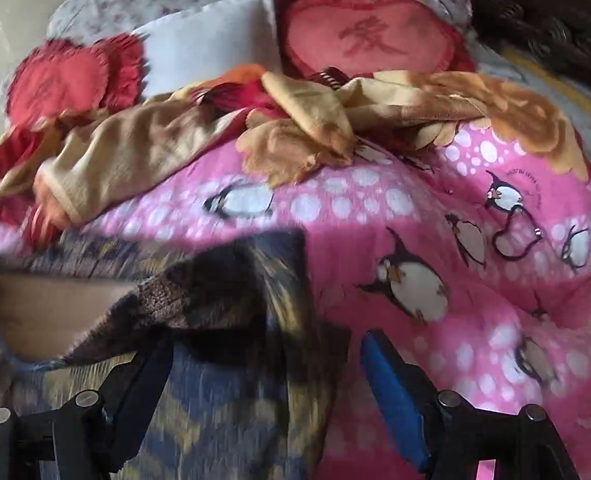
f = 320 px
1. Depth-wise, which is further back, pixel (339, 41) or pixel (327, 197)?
Pixel (339, 41), by depth.
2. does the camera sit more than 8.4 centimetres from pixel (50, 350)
yes
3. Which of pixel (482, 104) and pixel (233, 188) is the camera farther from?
Pixel (482, 104) is more distant.
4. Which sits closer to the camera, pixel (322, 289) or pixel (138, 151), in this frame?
Pixel (322, 289) is in front.
